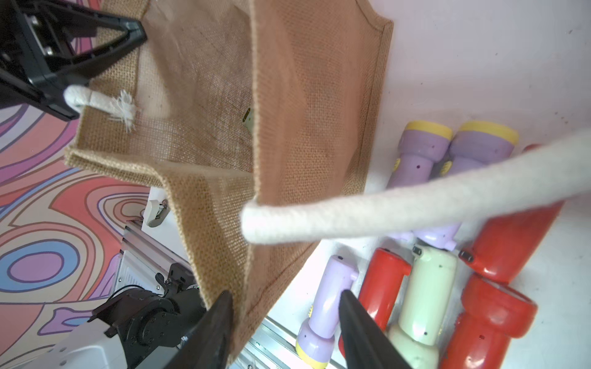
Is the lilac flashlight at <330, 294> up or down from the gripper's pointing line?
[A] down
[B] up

A

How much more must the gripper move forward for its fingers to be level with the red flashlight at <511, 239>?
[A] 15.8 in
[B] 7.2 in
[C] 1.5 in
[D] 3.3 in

D

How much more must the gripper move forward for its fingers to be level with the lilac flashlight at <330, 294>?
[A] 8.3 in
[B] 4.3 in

B

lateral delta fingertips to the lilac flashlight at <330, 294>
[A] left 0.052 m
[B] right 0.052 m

B

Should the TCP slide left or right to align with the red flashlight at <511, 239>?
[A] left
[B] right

B

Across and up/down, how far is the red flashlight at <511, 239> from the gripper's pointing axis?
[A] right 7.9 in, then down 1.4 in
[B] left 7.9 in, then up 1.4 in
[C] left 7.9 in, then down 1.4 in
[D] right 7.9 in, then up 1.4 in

A

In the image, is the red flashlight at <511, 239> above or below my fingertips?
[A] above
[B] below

A

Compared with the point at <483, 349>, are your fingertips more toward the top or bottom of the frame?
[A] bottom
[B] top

B

